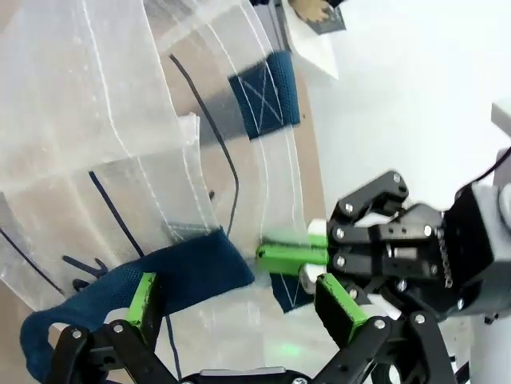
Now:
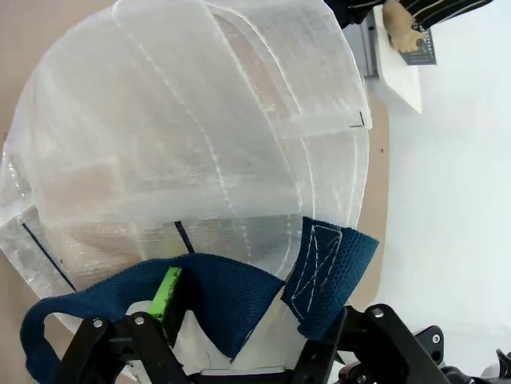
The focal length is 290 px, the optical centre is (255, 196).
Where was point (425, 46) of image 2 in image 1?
[333, 15]
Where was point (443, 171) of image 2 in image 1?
[369, 129]
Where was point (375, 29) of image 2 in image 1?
[281, 5]
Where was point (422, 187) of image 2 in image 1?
[352, 147]
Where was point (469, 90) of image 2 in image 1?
[382, 49]
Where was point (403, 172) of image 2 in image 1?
[331, 137]
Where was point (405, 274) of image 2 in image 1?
hidden
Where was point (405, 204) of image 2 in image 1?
[338, 166]
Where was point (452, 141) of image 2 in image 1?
[373, 99]
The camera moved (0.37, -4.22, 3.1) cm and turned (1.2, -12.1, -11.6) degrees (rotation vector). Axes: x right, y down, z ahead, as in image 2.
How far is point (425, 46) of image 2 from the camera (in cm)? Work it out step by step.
Same point in image 1: (333, 15)
Lens distortion: too large to triangulate
Depth ≈ 88.9 cm
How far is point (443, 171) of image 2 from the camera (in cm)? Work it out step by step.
Same point in image 1: (369, 129)
Lens distortion: too large to triangulate
Depth ≈ 115.2 cm
